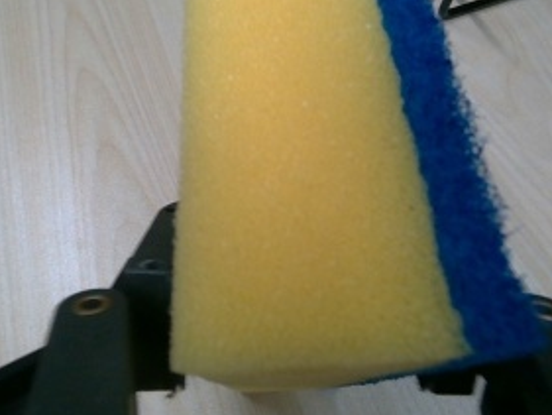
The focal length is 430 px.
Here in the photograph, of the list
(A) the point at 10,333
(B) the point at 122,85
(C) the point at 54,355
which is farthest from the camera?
(B) the point at 122,85

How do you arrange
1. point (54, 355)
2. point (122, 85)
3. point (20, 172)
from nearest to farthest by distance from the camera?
point (54, 355) < point (20, 172) < point (122, 85)

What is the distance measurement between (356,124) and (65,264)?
125 millimetres

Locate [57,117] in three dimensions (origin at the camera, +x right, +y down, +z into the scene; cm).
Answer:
(-9.5, -3.9, 17.7)

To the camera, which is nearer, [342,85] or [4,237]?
[342,85]

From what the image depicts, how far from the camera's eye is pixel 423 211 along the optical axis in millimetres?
67

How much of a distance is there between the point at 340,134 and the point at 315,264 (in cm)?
2.1

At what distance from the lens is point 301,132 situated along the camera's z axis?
0.228 feet

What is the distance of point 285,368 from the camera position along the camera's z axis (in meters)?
0.062

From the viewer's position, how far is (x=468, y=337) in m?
0.064

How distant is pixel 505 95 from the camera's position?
0.187 m

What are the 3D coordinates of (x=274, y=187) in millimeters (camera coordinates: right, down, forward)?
(0, -3, 67)

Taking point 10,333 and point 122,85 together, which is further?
point 122,85

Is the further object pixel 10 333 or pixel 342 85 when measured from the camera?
pixel 10 333

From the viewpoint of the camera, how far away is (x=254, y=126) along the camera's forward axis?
0.230ft

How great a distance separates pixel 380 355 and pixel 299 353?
0.037 ft

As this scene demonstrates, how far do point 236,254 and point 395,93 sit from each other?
38mm

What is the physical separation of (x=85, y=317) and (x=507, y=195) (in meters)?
0.156

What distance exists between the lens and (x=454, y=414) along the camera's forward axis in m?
0.136

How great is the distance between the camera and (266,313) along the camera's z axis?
0.206ft

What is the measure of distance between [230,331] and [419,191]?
36 mm

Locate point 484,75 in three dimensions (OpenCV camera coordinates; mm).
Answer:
(90, -57, 191)

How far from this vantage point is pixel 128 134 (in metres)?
0.175
